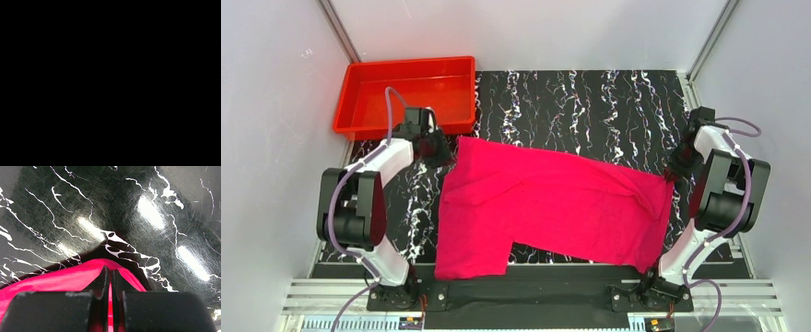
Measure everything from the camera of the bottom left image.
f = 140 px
### Relative to where the hand is now, is the pink cloth at x=52, y=282 left or right?
left

### how far in front of the tool tip is the pink cloth at x=52, y=282, along the approach
Answer in millimetres. Number only.
6

